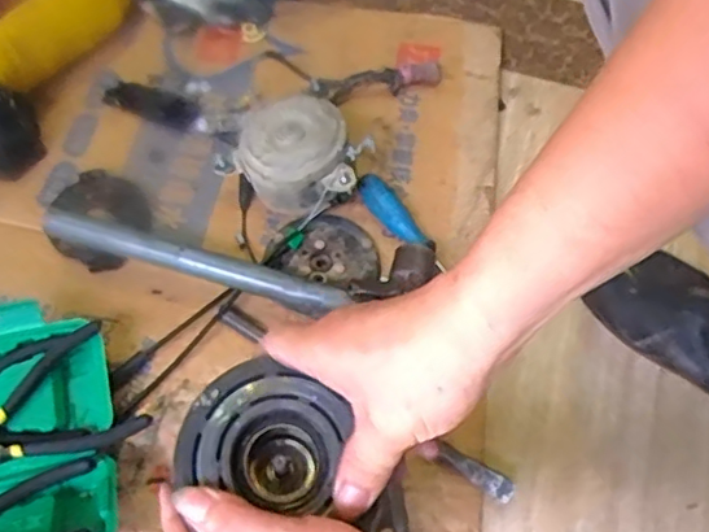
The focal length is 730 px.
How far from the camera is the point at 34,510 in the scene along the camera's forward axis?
49.9 centimetres

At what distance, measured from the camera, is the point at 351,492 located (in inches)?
14.00

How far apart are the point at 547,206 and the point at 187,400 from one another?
397 millimetres

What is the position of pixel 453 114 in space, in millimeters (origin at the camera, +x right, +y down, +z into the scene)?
(107, -165, 793)

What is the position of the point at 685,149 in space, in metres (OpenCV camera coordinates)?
(0.125, -0.044, 0.279)

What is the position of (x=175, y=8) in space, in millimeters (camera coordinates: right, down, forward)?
(-207, -298, 827)

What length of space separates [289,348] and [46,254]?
37.8cm

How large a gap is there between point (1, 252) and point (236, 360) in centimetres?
23.8

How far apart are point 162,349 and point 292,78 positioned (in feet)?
1.142

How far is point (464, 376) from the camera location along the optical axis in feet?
1.047

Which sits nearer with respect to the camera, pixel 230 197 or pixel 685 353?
pixel 685 353

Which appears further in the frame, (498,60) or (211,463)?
(498,60)

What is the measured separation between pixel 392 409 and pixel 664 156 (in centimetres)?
15.4

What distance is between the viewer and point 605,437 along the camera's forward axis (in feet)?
2.037

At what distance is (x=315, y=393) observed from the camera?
38.2cm

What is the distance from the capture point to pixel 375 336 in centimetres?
33.3

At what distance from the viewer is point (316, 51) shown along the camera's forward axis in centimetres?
83.2

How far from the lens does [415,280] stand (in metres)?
0.638

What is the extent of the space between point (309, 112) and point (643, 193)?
44.1 cm

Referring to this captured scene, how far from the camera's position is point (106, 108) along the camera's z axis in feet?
2.446

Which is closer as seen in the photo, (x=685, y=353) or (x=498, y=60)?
(x=685, y=353)

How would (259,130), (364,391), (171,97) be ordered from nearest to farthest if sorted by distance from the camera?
(364,391), (259,130), (171,97)

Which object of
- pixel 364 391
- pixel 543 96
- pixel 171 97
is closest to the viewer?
pixel 364 391
